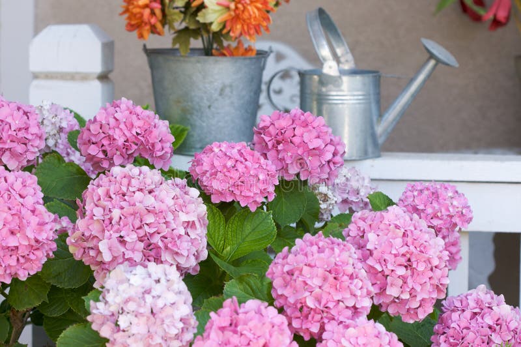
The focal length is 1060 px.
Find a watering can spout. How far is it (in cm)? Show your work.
Position in the image: (413, 87)
Edge pixels: (378, 141), (442, 47)
Size in the image = √((442 - 378)² + (141 - 47)²) = 114 px
Actual size ≈ 23.5 cm
Distance = focal length · actual size / size in the image = 1060 · 23.5 / 114 = 218.5 cm
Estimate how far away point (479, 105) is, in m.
2.88
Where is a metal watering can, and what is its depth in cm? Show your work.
Position in the image: (354, 90)
Edge pixels: (284, 69), (401, 115)
Size in the image = √((401 - 284)² + (115 - 69)²) = 126 px
Actual size ≈ 25.2 cm
Distance = focal length · actual size / size in the image = 1060 · 25.2 / 126 = 212.0 cm
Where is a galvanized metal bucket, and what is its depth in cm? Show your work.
Position in the image: (207, 94)
Edge pixels: (152, 77), (256, 111)
Size in the image = √((256 - 152)² + (111 - 77)²) = 109 px
Actual size ≈ 21.5 cm
Distance = focal length · actual size / size in the image = 1060 · 21.5 / 109 = 209.1 cm
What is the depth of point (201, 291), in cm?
158.5
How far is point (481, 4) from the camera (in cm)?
277.8
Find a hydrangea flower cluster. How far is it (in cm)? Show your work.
Position in the image: (139, 222)
Edge pixels: (76, 222), (206, 222)
Size in the image = 206 - 76 = 130 px
Actual size ≈ 17.6 cm
Distance = focal length · actual size / size in the image = 1060 · 17.6 / 130 = 143.5 cm
